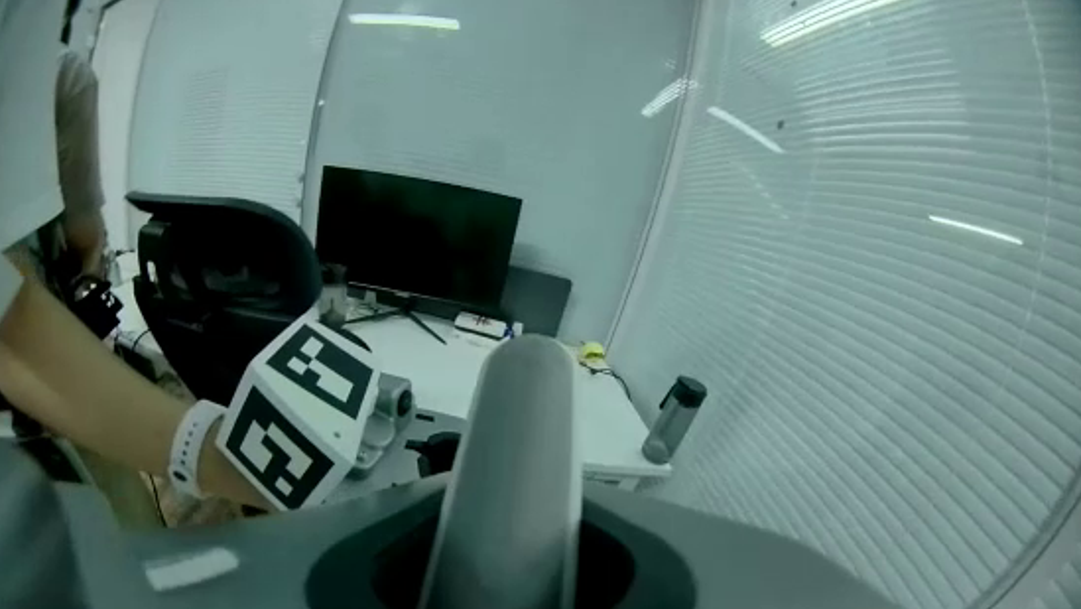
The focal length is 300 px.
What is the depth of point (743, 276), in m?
0.570
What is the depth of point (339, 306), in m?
0.728
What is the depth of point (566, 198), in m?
0.953
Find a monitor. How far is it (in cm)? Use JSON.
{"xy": [400, 233], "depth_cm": 80.7}
